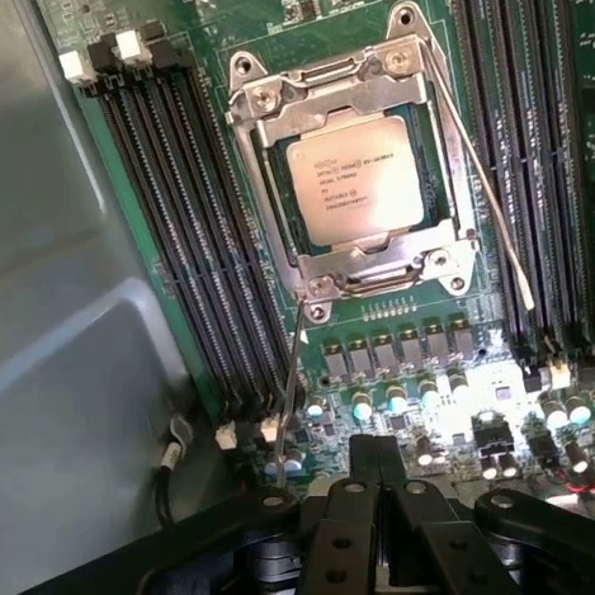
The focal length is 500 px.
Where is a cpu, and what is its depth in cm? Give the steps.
Position in the image: (353, 175)
Endpoints: (296, 195), (414, 163)
Size in the image = √((414 - 296)² + (195 - 163)²) = 122 px
Real size ≈ 4.3 cm
Distance from the camera = focal length · real size / size in the image = 500 · 4.3 / 122 = 17.6 cm
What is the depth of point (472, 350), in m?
0.201
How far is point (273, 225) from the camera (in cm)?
19.1
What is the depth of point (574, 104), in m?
0.163
